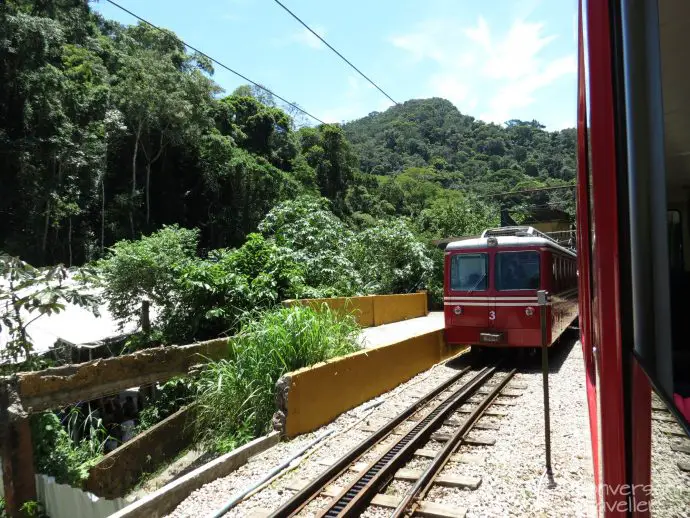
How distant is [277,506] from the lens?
4.70 metres

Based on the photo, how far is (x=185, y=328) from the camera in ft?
37.1

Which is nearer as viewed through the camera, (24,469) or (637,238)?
(637,238)

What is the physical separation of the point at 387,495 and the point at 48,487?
169 inches

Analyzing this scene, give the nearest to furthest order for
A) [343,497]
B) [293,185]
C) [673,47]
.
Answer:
1. [673,47]
2. [343,497]
3. [293,185]

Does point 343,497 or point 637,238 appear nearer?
point 637,238

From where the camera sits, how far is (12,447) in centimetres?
541

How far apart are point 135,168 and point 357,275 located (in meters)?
26.4

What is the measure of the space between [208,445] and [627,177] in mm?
7202

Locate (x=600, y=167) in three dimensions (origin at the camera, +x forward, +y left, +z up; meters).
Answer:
(1.56, -0.79, 0.28)

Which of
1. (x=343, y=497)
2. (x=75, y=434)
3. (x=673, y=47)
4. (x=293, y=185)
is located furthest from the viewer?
(x=293, y=185)

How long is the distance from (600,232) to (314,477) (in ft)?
14.8

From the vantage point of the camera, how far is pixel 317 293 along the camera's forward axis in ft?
46.4

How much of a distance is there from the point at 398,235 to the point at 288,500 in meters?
20.1

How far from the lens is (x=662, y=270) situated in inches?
52.2

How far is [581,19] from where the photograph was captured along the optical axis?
2.44 m

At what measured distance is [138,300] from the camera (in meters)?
11.5

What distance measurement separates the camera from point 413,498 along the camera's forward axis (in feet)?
15.3

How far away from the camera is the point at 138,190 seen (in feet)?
125

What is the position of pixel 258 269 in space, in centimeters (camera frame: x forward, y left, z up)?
(1291, 223, -27)

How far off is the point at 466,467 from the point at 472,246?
627 centimetres

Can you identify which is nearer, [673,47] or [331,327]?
[673,47]

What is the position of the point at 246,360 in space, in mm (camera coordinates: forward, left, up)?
(7734, 1519, -1565)
